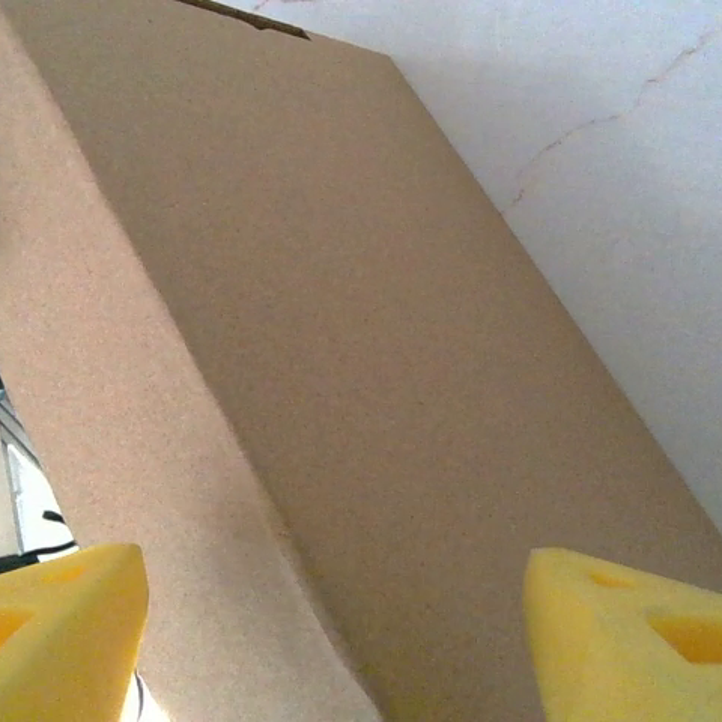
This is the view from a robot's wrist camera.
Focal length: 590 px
<question>What translation, sideways and vertical only, points the jaws at the box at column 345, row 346? (Unit: millimetres) Leave out the unit. Use signs: + is right and up.</question>
<answer>2, 18</answer>
<question>tcp to the box along the approach axis, how far
(Unit: millimetres) Leave out the unit.</question>
<answer>45</answer>
